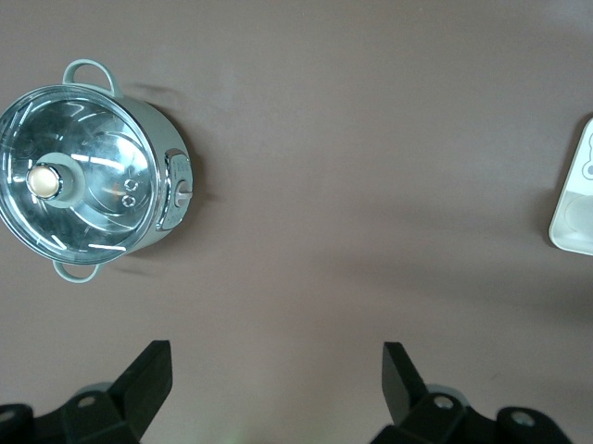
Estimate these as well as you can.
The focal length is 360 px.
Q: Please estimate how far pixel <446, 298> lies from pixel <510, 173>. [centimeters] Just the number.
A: 23
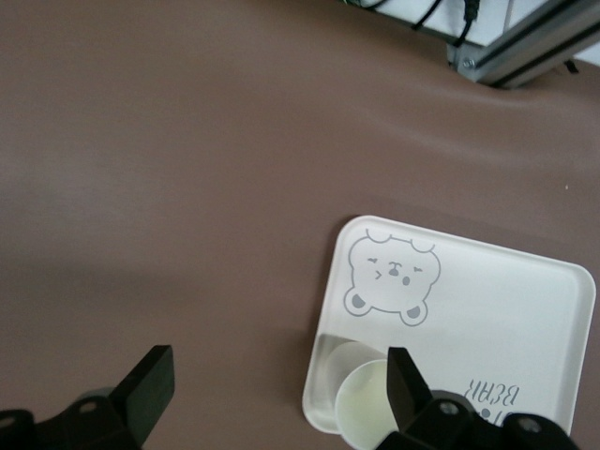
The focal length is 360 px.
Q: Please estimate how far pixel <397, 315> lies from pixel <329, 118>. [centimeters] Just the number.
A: 22
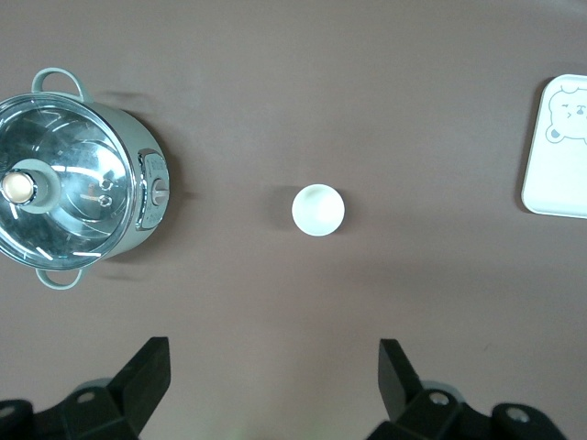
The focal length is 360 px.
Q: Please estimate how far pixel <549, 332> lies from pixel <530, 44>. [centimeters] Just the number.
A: 49
